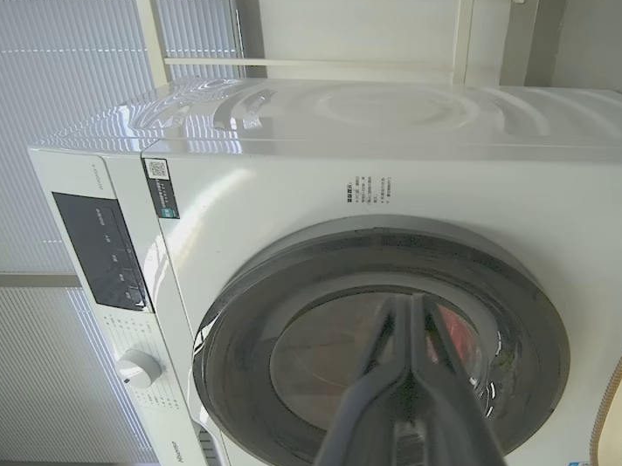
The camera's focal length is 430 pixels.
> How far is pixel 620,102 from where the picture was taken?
about 542 mm
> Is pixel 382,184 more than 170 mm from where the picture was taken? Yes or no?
yes
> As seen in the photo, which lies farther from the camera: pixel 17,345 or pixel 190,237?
pixel 17,345
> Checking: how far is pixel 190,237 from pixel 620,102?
about 612 mm
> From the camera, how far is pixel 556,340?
about 414 mm
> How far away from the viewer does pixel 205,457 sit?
about 660 mm
